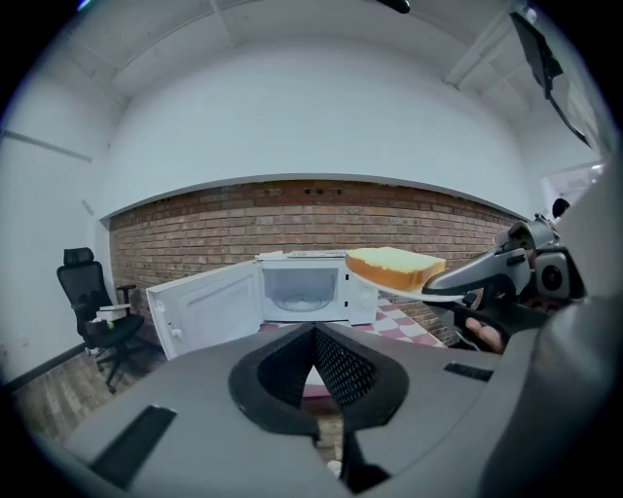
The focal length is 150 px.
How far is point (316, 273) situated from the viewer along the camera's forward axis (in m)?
0.77

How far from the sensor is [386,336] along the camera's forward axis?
42.9cm

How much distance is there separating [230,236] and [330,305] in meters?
0.74

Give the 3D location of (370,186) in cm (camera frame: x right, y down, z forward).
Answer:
(37.6, -41.3, 86.0)

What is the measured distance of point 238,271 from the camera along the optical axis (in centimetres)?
39.2

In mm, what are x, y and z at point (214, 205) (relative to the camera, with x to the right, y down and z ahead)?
(-646, -301, 858)

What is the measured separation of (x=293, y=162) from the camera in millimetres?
710

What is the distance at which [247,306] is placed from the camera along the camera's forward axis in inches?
17.00

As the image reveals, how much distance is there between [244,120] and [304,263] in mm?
948

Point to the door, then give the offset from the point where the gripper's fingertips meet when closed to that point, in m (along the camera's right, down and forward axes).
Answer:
[209,311], offset (-0.231, 0.081, 0.161)

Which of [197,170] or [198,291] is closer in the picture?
[198,291]

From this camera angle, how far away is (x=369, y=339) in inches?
3.04

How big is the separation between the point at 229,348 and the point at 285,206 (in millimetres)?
869

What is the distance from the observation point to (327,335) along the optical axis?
86 millimetres

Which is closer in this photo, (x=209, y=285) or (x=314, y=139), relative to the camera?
(x=209, y=285)

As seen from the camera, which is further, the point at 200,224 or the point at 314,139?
the point at 200,224

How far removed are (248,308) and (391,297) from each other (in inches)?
34.43

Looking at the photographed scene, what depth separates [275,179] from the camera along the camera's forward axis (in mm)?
783

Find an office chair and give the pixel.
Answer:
(88, 302)
